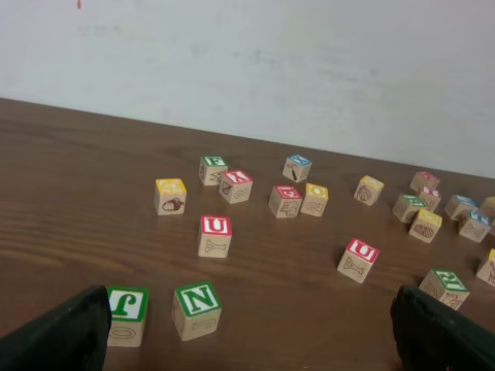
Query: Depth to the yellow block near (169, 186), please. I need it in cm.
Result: 38.2cm.
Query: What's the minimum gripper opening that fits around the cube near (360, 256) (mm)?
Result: 29mm.
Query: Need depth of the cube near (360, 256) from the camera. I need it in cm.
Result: 34.7cm.
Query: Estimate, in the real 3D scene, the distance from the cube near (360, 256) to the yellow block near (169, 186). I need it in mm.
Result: 221mm.
